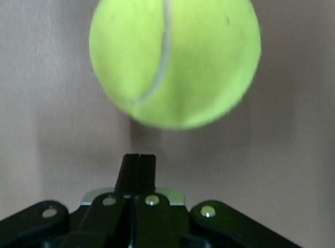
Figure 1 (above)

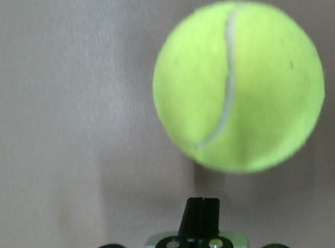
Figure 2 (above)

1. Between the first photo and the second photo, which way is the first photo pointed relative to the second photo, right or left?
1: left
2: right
2: right
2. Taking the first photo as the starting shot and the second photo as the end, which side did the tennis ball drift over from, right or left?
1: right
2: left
2: left
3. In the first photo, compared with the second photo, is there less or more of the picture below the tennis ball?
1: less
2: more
2: more
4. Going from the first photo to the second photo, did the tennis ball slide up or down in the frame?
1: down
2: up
1: down
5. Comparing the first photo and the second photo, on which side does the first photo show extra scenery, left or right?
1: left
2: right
2: right
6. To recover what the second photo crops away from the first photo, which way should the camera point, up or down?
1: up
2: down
2: down
